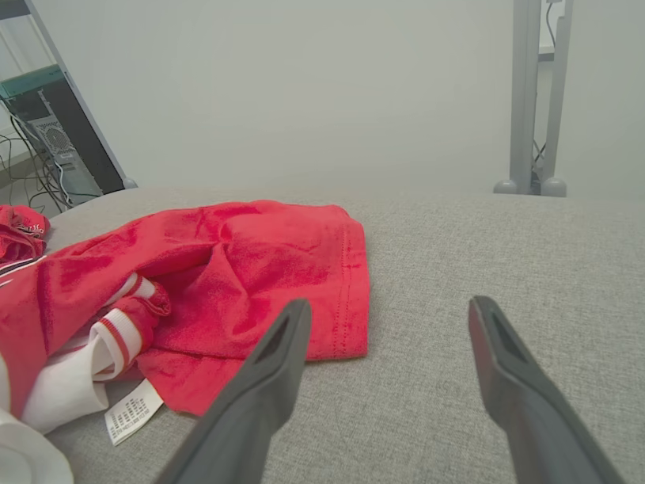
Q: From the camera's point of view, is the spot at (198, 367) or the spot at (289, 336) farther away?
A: spot at (198, 367)
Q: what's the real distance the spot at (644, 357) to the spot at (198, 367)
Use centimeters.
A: 22.7
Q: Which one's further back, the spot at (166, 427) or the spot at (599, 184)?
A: spot at (599, 184)
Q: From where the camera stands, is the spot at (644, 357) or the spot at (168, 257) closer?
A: spot at (644, 357)
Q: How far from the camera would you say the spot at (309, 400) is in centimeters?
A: 19.2
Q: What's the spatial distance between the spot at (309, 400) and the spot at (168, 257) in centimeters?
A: 11.3
